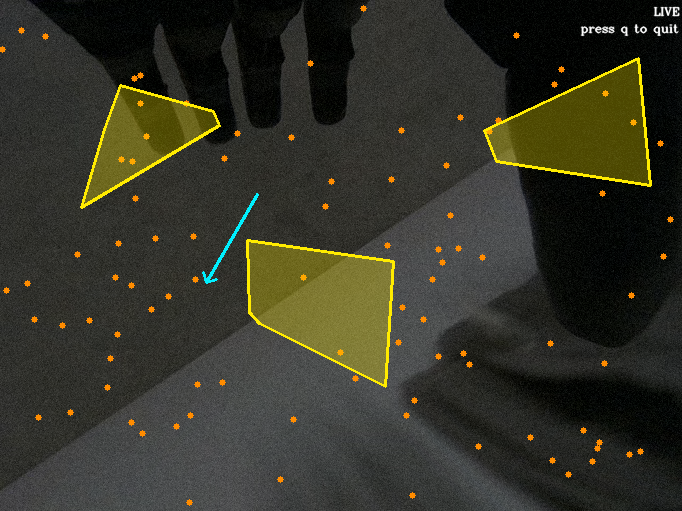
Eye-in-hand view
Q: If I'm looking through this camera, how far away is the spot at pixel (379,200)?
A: Depth: 29.5 inches.
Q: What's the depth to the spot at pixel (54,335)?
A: I'd say 22.4 inches.
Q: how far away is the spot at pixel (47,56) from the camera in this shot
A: I'd say 21.1 inches.
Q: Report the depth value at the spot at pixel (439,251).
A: It's roughly 21.4 inches from the lens.
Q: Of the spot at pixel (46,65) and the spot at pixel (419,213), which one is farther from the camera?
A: The spot at pixel (419,213) is further away.
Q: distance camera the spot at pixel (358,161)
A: It's roughly 28.6 inches from the lens.
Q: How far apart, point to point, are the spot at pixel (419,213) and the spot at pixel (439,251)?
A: They're about 8.1 inches apart.
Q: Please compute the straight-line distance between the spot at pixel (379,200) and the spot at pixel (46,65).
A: Around 20.4 inches.
